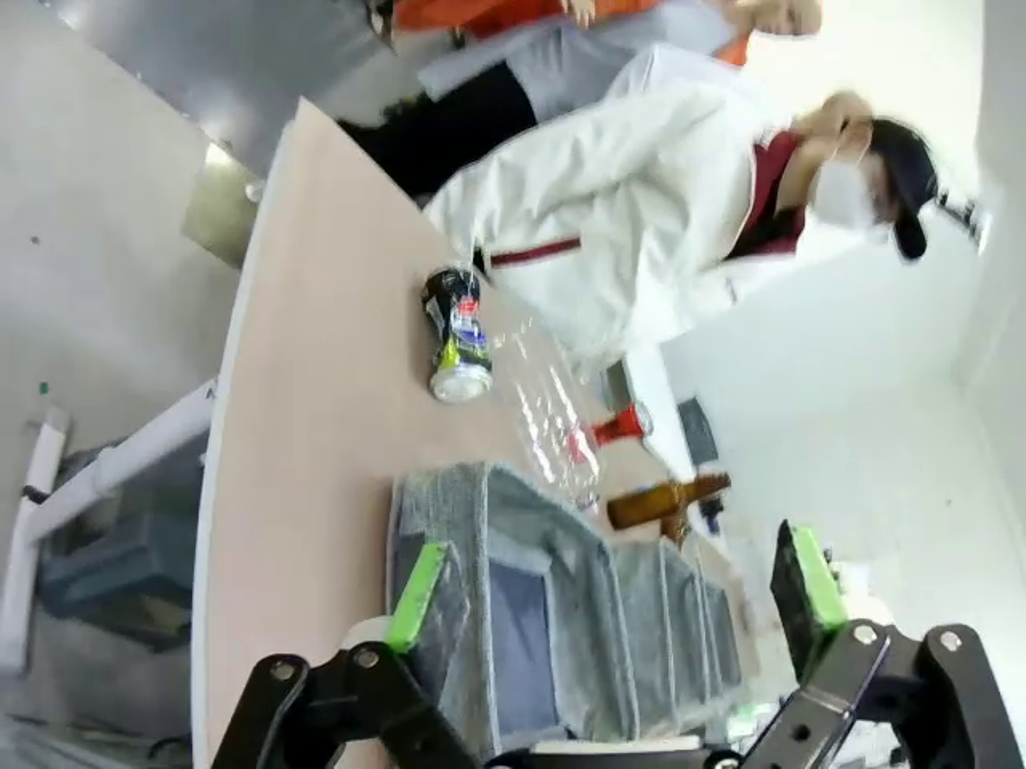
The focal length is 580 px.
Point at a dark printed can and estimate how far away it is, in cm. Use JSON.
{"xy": [451, 295], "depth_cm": 53.7}
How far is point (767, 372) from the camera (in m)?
3.14
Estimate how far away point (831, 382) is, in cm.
321.0
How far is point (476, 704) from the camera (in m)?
0.30
